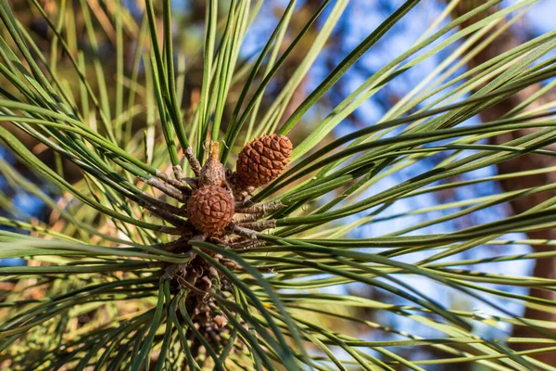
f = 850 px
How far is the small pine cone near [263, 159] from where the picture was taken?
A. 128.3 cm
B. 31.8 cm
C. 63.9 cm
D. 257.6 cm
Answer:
B
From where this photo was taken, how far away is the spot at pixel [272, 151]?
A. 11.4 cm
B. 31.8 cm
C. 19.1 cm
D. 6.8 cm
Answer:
B
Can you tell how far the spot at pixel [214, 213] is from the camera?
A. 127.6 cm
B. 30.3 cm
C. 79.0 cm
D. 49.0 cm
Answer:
B
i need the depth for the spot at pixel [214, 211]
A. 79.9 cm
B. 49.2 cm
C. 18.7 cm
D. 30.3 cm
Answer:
D
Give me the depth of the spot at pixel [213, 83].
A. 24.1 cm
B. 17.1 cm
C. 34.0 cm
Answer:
C
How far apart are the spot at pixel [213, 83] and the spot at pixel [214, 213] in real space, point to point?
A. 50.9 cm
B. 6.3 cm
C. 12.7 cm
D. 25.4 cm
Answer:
B
